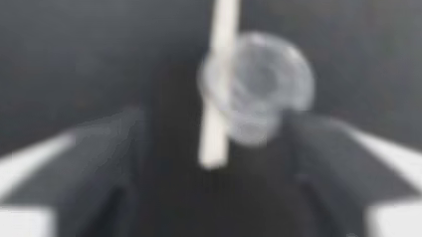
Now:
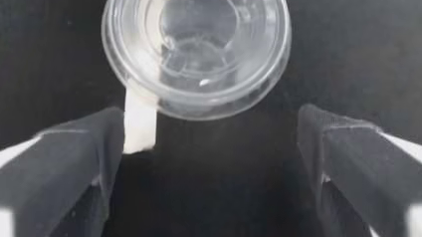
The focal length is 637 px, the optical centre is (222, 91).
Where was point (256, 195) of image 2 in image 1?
[285, 196]
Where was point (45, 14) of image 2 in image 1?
[154, 82]
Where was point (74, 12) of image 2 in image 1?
[172, 81]
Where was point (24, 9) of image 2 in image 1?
[141, 78]
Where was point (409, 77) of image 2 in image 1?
[384, 131]
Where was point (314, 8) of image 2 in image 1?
[323, 87]
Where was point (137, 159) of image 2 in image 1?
[211, 170]
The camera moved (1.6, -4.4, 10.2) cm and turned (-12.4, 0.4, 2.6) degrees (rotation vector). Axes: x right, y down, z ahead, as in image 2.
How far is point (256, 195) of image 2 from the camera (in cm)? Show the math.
Same point in image 1: (285, 196)
Lens distortion: small
Corrected for the turn = (285, 196) rotated by (12.4, -0.4, -2.6) degrees = (281, 54)
Shift in y = 54 - 195 = -141 px
Pixels from centre = 54 - 91 = -37 px
Depth = (focal length * move down - pixels from centre * move ahead) / shift = (637 * (-4.4) - (-37) * 10.2) / (-141) = (-2802.8 - (-377.4)) / (-141) = -2425.4 / (-141) = 17.2 cm
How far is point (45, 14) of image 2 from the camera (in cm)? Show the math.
Same point in image 1: (154, 82)
Lens distortion: small
Corrected for the turn = (154, 82) rotated by (12.4, -0.4, -2.6) degrees = (144, -55)
Shift in x = 144 - 45 = 99 px
Pixels from centre = 144 - 222 = -78 px
Depth = (focal length * move right - pixels from centre * move ahead) / shift = (637 * 1.6 - (-78) * 10.2) / 99 = (1019.2 - (-795.6)) / 99 = 1814.8 / 99 = 18.3 cm
